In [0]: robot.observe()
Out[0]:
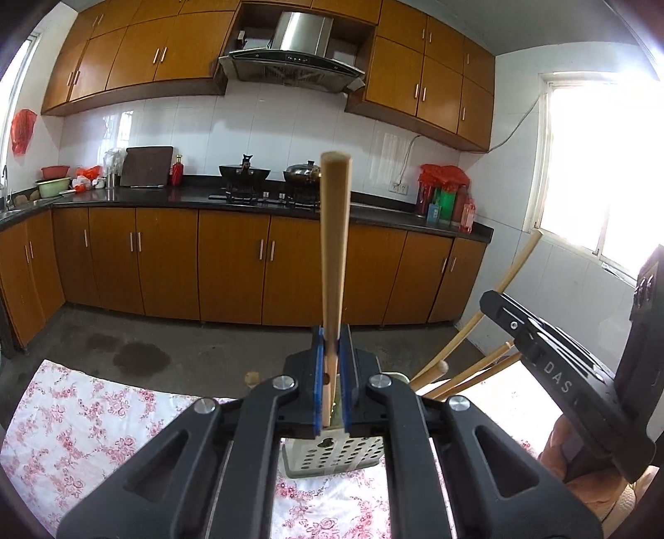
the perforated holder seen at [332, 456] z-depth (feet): 0.7
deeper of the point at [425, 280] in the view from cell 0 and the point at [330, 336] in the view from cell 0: point at [425, 280] in the view from cell 0
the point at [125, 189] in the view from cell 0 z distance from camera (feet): 4.1
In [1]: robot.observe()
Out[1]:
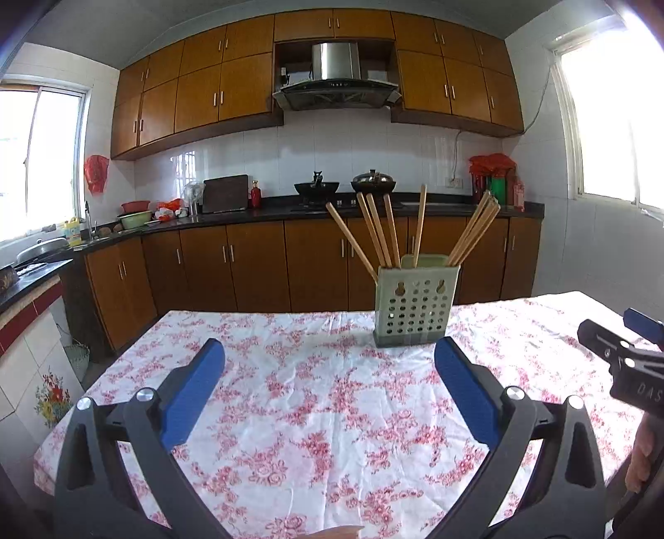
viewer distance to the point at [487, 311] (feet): 1.6
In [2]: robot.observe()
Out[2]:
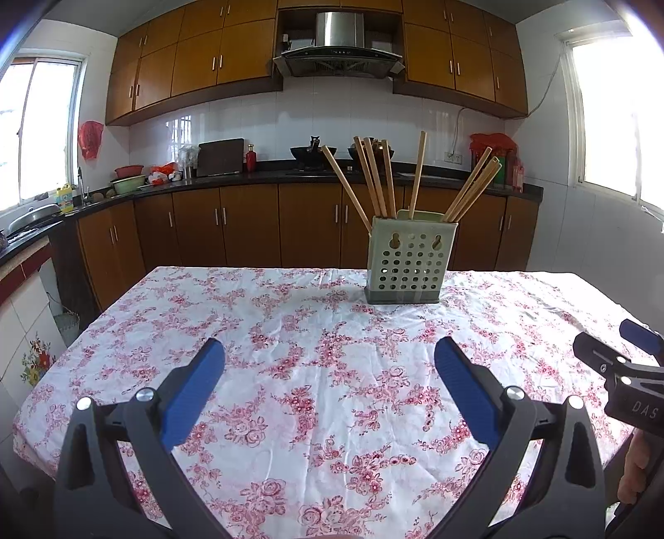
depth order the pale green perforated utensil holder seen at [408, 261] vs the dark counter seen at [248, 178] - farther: dark counter
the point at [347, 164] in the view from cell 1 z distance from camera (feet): 6.2
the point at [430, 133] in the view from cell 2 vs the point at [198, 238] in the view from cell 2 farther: point at [430, 133] in the view from cell 2
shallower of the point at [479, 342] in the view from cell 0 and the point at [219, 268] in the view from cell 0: point at [219, 268] in the view from cell 0
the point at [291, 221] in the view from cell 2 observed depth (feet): 4.9
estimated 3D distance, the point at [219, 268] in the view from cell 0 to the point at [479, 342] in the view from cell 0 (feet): 6.1
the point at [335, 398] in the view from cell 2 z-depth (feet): 0.8
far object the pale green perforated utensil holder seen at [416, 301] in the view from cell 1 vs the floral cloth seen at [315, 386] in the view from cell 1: pale green perforated utensil holder
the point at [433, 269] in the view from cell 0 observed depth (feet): 5.2
